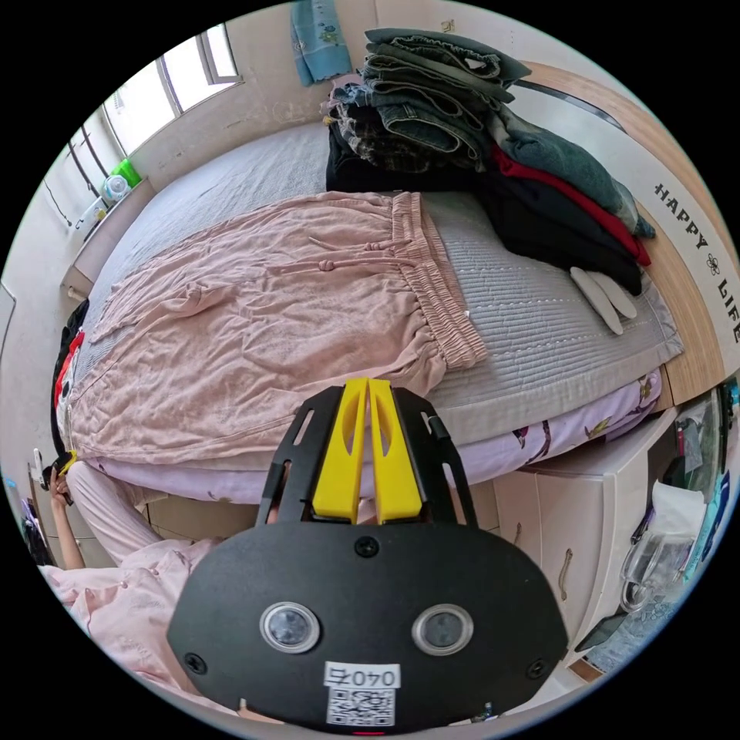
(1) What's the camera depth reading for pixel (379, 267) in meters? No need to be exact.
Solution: Its depth is about 0.27 m.
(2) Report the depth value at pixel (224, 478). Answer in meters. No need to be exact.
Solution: Close to 0.22 m.
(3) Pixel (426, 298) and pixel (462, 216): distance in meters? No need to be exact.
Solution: That's roughly 0.26 m.
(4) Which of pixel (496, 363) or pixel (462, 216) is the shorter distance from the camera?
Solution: Pixel (496, 363) is closer to the camera.
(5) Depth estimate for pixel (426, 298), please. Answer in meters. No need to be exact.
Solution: I'd say 0.25 m.
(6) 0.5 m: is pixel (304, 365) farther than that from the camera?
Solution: no
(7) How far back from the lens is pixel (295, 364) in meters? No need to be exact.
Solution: Close to 0.23 m.
